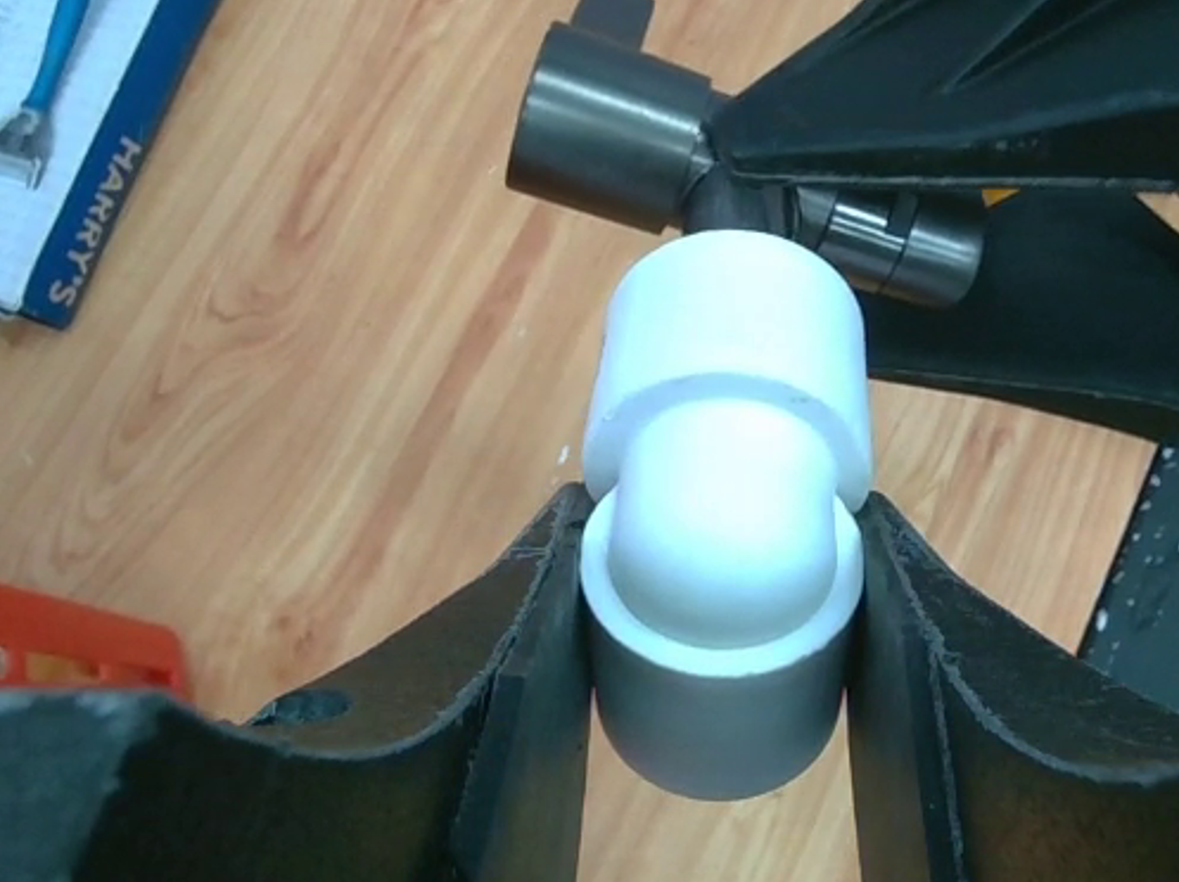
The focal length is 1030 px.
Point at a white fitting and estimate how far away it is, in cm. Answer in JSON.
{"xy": [727, 432], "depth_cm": 11.5}
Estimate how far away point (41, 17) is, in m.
0.423
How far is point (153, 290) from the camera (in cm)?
42.7
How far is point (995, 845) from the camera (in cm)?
6.6
